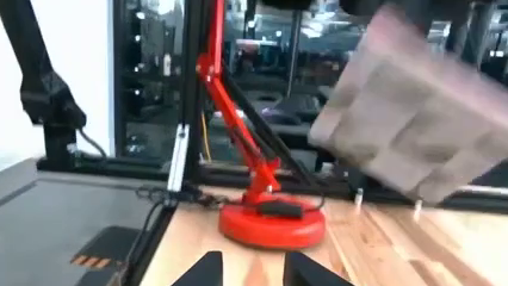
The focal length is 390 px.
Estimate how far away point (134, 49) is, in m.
3.697
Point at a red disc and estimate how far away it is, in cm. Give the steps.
Position in the image: (253, 229)
Edges: (219, 217), (325, 226)
Size in the image = √((325 − 219)² + (226 − 217)²) = 106 px
Real size ≈ 13.9 cm
Depth = focal length × real size / size in the image = 390 × 13.9 / 106 = 51.1 cm
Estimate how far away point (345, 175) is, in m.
0.769
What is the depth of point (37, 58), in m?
0.638
